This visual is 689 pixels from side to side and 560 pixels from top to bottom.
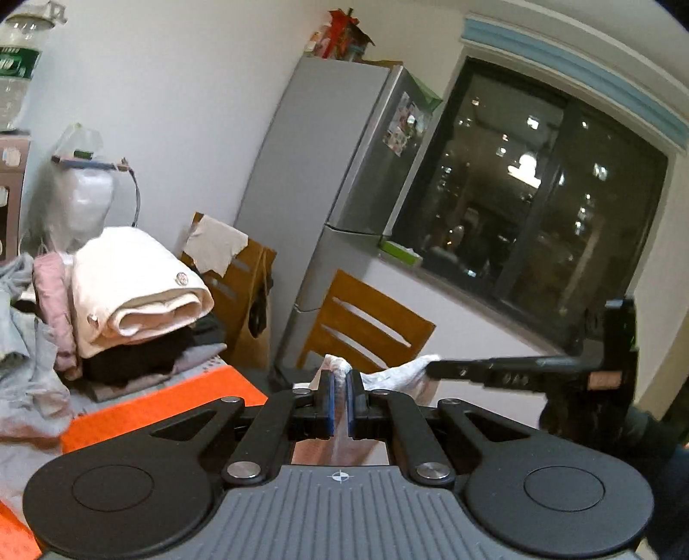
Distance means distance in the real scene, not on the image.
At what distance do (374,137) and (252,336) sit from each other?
867 millimetres

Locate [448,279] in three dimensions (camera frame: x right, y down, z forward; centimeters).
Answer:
(60.1, -11.4, 172.1)

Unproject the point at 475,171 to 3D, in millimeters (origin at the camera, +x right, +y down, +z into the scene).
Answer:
(761, -725, 1604)

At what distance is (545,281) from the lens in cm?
150.8

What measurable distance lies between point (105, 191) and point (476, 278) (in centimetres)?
170.2

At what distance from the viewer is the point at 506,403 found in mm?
1515

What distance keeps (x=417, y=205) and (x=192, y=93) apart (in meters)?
1.324

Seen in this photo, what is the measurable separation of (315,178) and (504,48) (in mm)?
1370

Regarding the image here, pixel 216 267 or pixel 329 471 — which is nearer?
pixel 329 471

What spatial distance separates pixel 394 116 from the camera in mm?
1150

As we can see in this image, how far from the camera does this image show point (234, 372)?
2.062 ft

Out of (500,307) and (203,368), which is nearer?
(203,368)

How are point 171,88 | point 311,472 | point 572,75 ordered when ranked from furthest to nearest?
point 572,75, point 171,88, point 311,472

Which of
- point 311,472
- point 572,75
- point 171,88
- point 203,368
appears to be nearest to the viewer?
point 311,472

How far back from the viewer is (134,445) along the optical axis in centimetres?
6.0

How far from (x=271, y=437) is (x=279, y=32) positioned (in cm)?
154.2

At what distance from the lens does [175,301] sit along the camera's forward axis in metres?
0.451

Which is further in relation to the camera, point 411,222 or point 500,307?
point 411,222

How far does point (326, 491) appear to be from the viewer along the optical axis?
0.055m

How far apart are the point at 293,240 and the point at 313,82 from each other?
2.385 ft

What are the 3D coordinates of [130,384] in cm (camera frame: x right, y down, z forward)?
(-34.9, 14.1, 44.2)

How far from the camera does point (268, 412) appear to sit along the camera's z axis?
88mm

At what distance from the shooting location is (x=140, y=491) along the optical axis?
0.151ft
